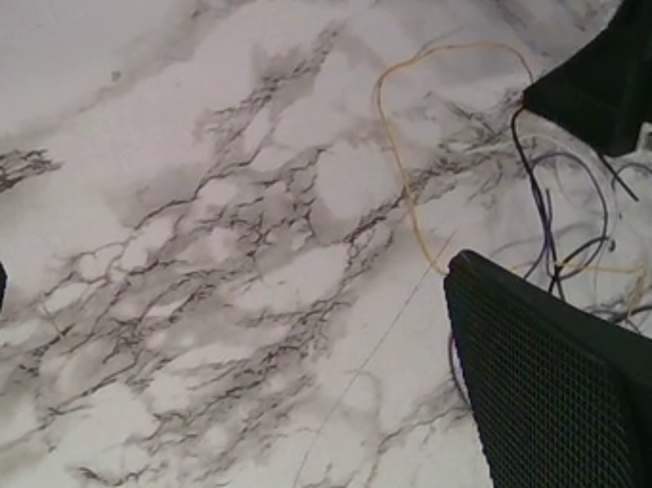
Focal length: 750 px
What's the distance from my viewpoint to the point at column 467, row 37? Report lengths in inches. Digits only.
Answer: 19.9
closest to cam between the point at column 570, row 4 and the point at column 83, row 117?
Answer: point at column 83, row 117
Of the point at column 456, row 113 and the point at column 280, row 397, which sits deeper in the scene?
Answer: point at column 456, row 113
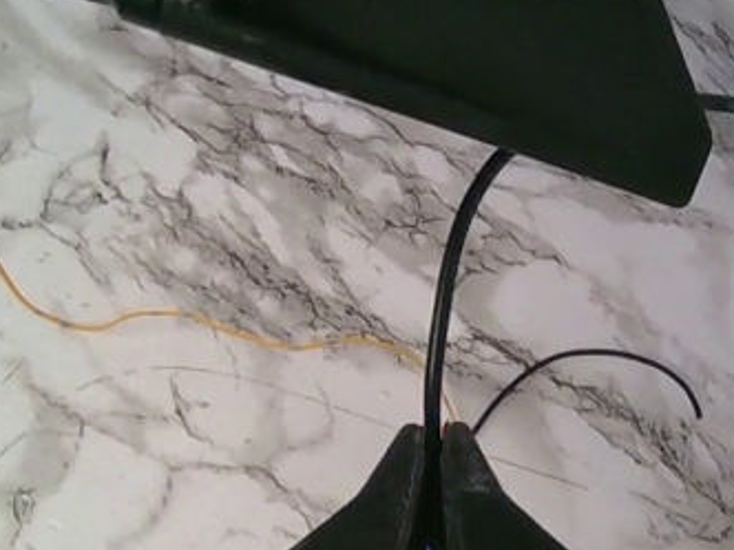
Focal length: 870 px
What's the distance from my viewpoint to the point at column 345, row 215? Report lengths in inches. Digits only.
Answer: 15.3
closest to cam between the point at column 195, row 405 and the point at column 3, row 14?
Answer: point at column 195, row 405
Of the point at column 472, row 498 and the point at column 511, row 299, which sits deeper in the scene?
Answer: point at column 511, row 299
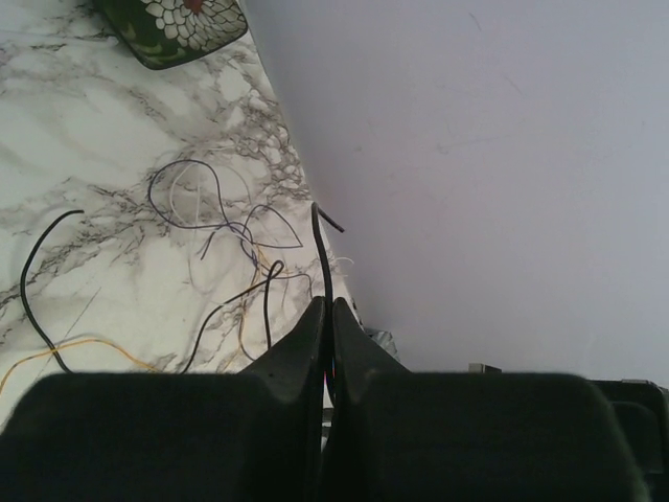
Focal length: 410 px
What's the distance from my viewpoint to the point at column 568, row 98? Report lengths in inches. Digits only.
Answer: 19.1
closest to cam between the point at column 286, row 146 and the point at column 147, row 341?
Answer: point at column 147, row 341
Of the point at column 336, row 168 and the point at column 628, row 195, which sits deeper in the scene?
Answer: point at column 336, row 168
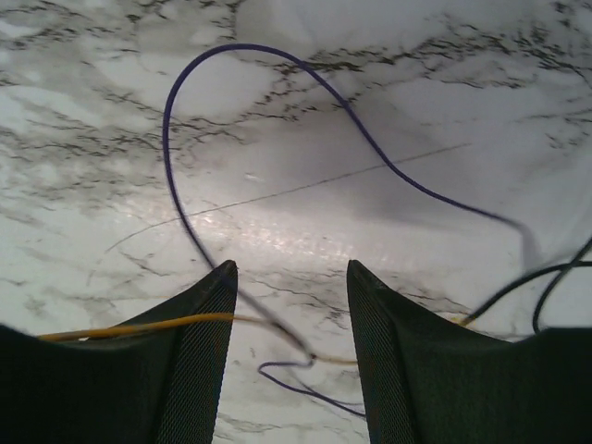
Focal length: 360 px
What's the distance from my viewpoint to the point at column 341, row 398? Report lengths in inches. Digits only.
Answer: 8.8
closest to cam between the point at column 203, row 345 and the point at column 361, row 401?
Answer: point at column 203, row 345
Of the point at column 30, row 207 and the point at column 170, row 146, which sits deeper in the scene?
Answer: point at column 30, row 207
